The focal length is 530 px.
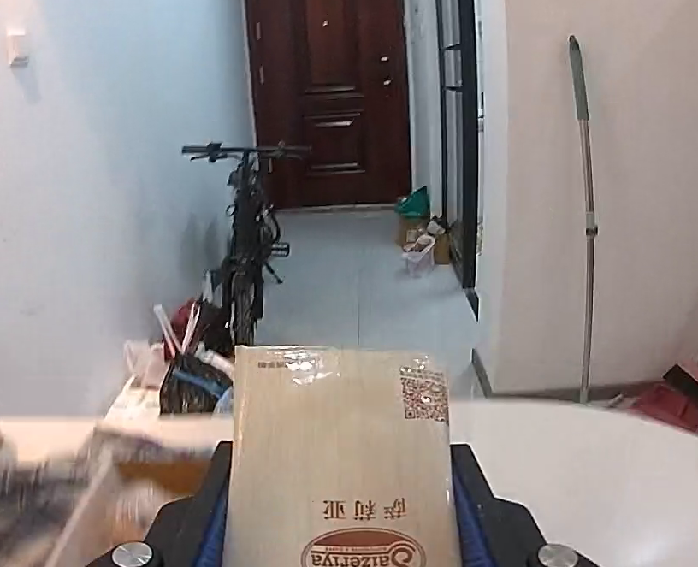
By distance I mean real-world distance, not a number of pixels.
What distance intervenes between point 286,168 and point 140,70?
2269 millimetres

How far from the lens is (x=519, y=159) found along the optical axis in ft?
4.54

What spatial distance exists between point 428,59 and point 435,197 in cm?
89.8

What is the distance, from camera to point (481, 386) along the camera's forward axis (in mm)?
1838

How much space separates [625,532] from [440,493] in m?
0.36

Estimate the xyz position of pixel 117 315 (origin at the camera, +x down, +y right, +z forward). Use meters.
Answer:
(0.103, -0.789, 1.672)

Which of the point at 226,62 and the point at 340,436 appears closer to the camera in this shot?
the point at 340,436

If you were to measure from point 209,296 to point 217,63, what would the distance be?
1583 millimetres

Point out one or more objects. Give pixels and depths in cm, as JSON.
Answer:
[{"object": "beige napkin pack", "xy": [344, 502], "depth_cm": 9.6}]

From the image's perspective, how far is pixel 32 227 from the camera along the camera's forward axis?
46.90 inches

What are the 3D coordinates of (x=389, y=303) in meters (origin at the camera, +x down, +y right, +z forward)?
(0.095, 0.197, 2.553)

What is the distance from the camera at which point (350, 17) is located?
12.038 feet

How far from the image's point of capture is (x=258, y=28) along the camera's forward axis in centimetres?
369.4

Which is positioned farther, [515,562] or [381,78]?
[381,78]

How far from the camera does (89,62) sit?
1.46 metres

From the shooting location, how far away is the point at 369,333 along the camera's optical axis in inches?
89.43

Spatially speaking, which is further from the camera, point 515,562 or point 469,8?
point 469,8

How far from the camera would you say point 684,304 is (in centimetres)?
150.8
